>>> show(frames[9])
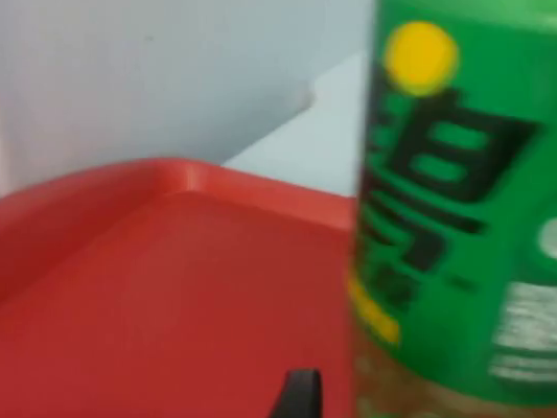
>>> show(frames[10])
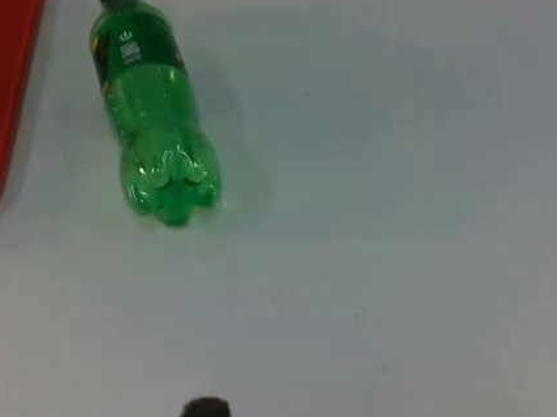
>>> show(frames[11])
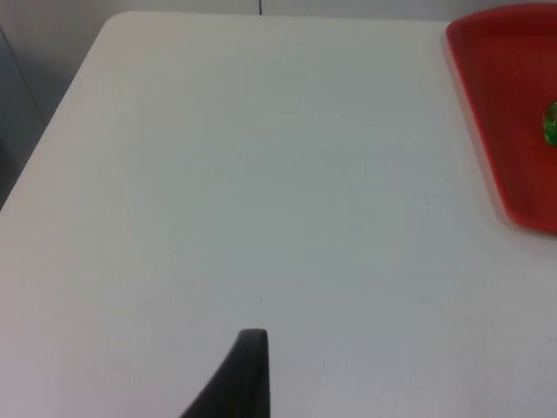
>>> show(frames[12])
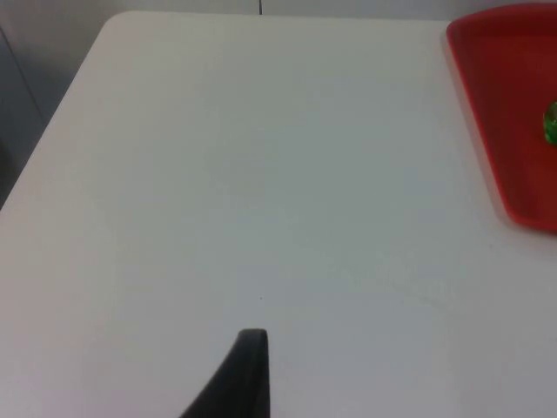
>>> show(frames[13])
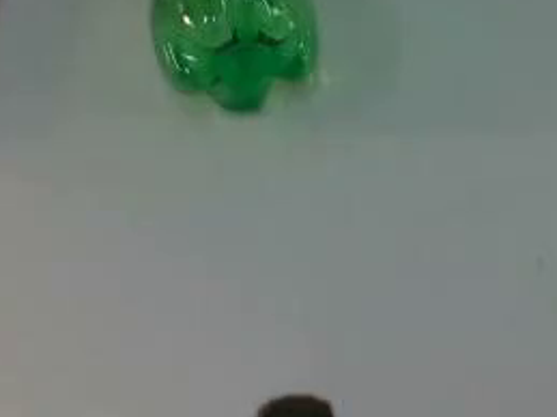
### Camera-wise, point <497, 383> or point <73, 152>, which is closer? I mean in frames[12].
point <497, 383>

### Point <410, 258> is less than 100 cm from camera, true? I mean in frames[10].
Yes

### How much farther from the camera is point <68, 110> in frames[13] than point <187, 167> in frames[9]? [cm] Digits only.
15.9

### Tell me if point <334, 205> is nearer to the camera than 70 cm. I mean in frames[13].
Yes

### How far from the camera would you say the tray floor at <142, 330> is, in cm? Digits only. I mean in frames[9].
26.8

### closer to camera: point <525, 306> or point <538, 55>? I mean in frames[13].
point <525, 306>

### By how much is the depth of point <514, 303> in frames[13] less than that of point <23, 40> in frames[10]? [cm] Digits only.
17.3

